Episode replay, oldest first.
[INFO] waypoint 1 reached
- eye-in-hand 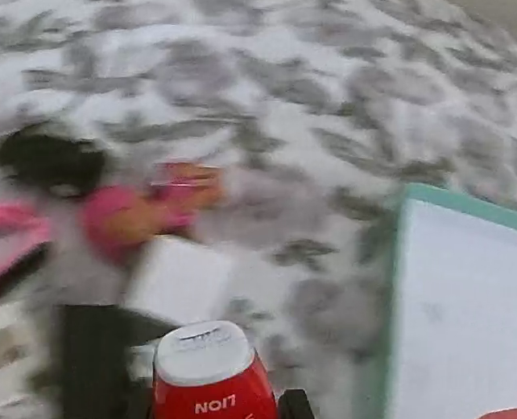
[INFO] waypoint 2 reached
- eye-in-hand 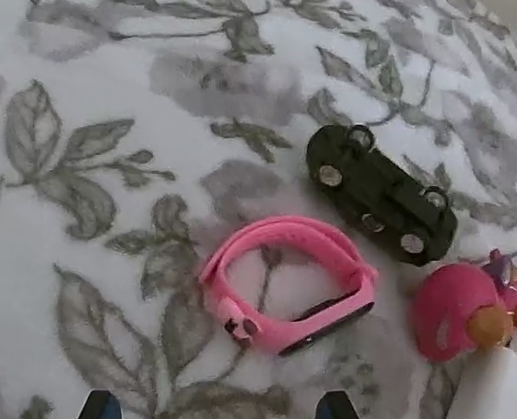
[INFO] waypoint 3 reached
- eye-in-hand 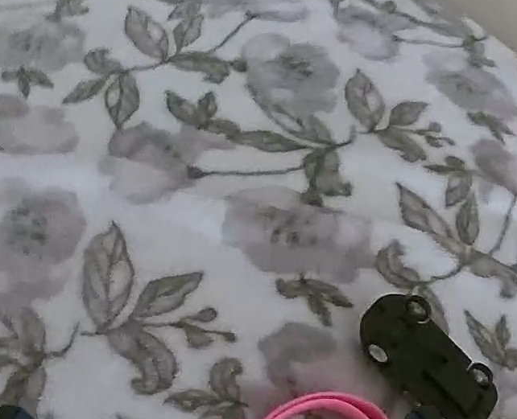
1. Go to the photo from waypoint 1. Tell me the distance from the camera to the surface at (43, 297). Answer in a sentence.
The depth at the surface at (43, 297) is 24.5 cm.
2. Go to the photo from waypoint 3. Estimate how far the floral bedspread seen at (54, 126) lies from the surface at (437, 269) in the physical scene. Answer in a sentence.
Going straight from the surface at (437, 269) to the floral bedspread seen at (54, 126) covers 22.4 cm.
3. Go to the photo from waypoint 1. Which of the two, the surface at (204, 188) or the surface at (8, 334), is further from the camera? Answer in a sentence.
Ranking the surface at (204, 188) and the surface at (8, 334) by depth, the farther comes out as the surface at (204, 188).
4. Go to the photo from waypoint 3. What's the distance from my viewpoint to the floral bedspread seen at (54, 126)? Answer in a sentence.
The distance between the lens and the floral bedspread seen at (54, 126) is 26.0 cm.
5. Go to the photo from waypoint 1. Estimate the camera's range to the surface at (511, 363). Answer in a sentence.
The distance from the camera to the surface at (511, 363) is 25.8 cm.
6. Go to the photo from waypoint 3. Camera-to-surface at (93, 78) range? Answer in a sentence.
From the look of it, the surface at (93, 78) is 28.3 cm from the camera.
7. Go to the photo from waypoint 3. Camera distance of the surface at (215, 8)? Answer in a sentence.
The distance between the lens and the surface at (215, 8) is 33.6 cm.
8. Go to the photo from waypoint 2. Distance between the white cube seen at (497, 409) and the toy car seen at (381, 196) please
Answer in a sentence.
distance from the white cube seen at (497, 409) to the toy car seen at (381, 196) is roughly 10.2 cm
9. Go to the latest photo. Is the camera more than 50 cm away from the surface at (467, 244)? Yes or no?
No
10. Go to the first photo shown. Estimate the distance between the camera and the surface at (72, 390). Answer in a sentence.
Seen from the camera, the surface at (72, 390) lies at a depth of 18.7 cm.
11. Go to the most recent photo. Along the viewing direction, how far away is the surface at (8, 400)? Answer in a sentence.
The distance between the lens and the surface at (8, 400) is 18.2 cm.
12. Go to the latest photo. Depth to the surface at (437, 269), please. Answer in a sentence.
From where the picture was taken, the surface at (437, 269) is about 25.2 cm away.
